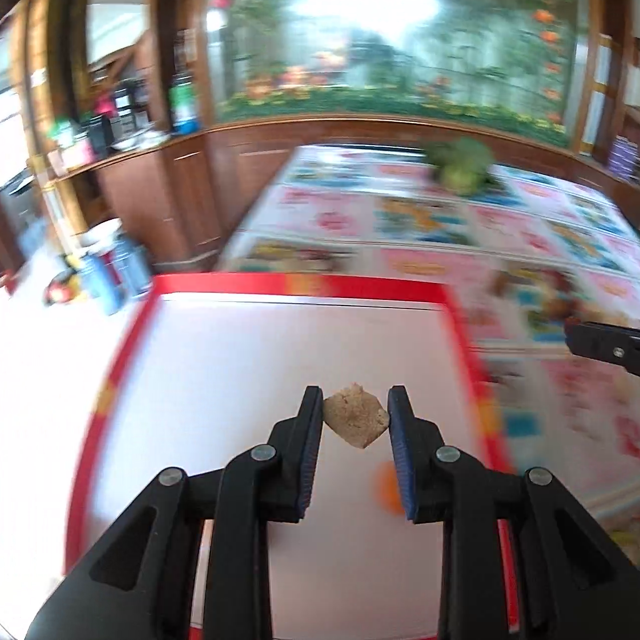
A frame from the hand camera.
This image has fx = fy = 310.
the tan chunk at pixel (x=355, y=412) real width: 0.9 inches
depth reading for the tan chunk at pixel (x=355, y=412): 4.4 inches
